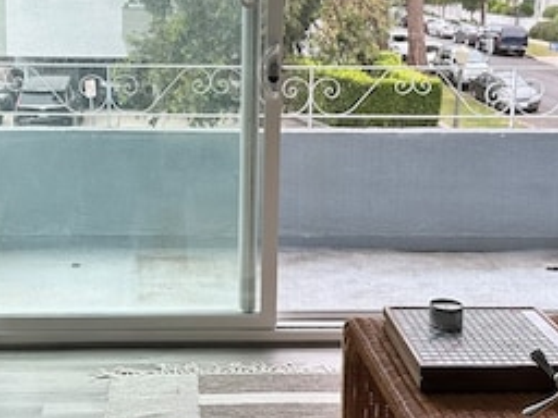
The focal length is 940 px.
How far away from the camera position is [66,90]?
3323 millimetres

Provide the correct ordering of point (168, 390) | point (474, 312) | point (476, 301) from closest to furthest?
point (474, 312)
point (168, 390)
point (476, 301)

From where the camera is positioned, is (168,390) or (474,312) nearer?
(474,312)

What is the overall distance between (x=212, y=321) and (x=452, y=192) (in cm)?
213

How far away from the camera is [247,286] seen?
3.57m

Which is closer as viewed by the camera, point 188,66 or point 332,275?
point 188,66

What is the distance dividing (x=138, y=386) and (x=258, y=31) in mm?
1289

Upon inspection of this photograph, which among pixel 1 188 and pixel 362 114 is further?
pixel 362 114

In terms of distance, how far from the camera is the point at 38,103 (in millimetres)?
3324

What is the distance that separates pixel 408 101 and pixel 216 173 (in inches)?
79.8

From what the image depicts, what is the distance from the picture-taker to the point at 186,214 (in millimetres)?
3505

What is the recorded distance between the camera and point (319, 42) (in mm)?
5106

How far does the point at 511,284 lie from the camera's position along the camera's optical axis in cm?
456

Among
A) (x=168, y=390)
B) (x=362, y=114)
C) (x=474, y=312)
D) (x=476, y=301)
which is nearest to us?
(x=474, y=312)

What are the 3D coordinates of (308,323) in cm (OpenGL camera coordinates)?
(11, -43, -365)

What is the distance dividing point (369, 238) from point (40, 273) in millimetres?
2197

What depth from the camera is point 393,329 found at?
2367mm

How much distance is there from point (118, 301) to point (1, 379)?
1.83ft

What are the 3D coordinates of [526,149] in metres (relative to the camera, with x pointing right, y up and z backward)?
(1.33, 0.33, -5.20)

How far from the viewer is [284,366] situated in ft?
11.0

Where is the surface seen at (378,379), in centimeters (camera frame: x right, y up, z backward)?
(22, -39, -223)

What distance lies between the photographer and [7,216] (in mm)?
3423

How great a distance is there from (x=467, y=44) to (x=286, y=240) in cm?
148
